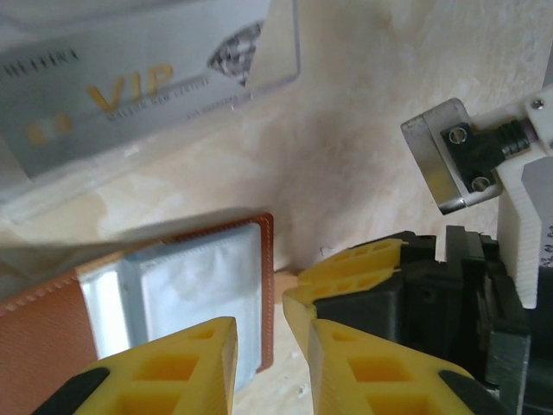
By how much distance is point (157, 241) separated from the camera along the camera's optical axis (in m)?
0.150

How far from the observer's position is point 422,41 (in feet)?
0.810

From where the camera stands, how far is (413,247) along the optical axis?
0.555 ft

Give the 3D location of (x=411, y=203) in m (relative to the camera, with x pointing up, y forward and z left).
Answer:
(0.006, 0.298, -0.124)

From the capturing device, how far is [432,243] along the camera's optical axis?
173 mm

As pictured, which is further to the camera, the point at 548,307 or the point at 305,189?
the point at 305,189

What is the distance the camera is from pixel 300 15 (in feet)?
0.561

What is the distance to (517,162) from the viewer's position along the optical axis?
0.372 feet

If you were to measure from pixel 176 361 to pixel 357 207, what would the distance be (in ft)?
0.641

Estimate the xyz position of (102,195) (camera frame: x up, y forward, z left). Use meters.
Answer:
(0.006, 0.132, 0.066)

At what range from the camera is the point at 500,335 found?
10.1cm

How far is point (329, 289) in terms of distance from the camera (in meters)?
0.156

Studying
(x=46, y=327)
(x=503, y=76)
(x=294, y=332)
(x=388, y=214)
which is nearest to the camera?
(x=46, y=327)

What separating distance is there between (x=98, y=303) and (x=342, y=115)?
166 millimetres

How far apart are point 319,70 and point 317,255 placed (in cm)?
11.6

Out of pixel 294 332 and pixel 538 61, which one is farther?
pixel 538 61

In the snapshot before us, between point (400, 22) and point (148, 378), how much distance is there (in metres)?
0.249
